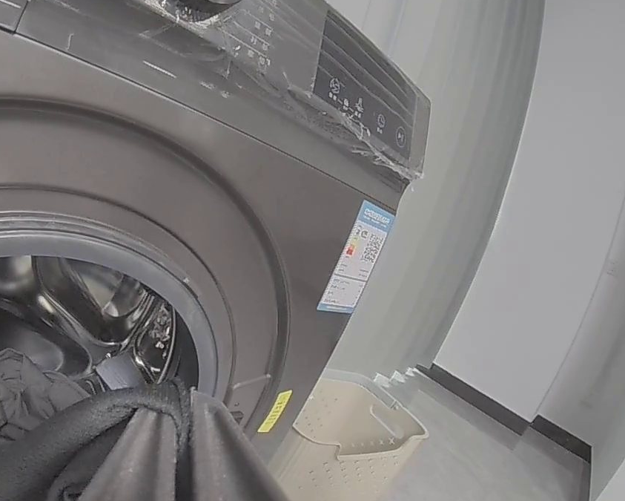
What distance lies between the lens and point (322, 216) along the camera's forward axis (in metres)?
0.336

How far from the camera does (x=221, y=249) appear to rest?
28.3 centimetres

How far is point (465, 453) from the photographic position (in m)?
1.680

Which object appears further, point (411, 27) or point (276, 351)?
point (411, 27)

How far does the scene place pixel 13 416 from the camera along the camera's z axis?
35.0 cm

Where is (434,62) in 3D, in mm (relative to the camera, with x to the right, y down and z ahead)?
(488, -665, 1372)

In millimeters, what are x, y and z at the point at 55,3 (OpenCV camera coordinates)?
(-119, -122, 135)

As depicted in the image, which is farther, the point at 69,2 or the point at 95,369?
the point at 95,369

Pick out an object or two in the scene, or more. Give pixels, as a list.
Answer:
- garment [12, 500]

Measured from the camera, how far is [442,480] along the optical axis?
1.389 meters

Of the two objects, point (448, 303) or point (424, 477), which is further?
point (448, 303)

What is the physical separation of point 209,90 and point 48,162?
107 millimetres

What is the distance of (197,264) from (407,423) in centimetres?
80.3

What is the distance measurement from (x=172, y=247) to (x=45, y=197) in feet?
0.310

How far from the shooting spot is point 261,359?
36.4 centimetres

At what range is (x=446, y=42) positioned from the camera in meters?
1.397

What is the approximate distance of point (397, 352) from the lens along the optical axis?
2.049 m

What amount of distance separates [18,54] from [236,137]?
144mm
